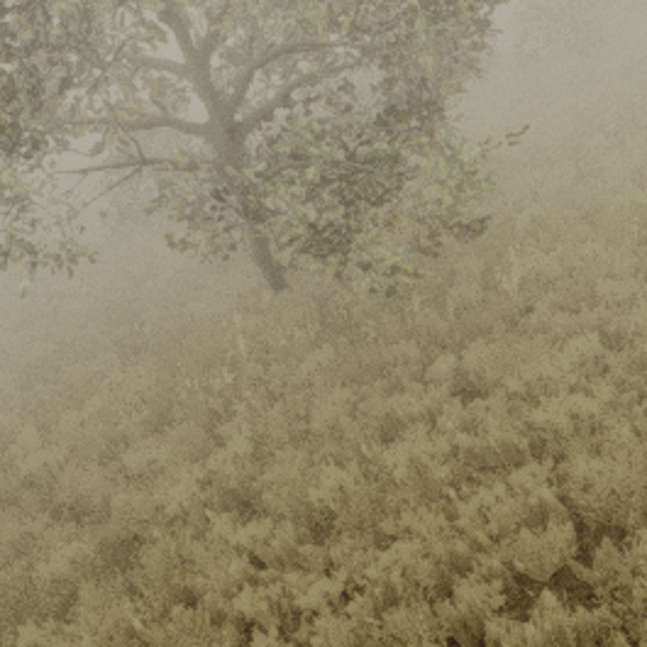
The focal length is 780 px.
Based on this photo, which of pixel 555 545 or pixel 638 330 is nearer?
pixel 555 545

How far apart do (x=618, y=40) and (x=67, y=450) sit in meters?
18.7

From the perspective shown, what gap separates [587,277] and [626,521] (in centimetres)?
438

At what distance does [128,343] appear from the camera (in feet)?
43.1

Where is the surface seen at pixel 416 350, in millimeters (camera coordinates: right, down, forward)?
(1089, 338, 8894)

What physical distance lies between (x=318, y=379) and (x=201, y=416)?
171cm

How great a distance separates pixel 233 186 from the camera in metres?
11.9

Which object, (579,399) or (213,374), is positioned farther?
(213,374)

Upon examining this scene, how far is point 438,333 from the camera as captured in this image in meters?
9.09

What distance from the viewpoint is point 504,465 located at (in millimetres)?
6803

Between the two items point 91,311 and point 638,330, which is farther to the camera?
point 91,311

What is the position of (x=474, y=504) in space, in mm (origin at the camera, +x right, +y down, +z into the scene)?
(1156, 1380, 5720)

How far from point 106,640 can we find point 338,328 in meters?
5.50

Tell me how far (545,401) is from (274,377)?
357cm

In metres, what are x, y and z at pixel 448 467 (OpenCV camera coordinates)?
(1.03, 1.20, 6.24)

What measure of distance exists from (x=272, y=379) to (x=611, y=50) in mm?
16951

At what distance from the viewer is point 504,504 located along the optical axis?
244 inches

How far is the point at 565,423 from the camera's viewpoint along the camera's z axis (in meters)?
6.03

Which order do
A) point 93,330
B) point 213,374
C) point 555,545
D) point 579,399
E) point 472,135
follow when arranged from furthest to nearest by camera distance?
point 472,135
point 93,330
point 213,374
point 579,399
point 555,545

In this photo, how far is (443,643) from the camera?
461 cm

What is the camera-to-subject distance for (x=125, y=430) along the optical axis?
10518mm

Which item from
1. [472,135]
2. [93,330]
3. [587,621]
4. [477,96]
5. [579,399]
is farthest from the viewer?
[477,96]

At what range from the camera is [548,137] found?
14.5 m
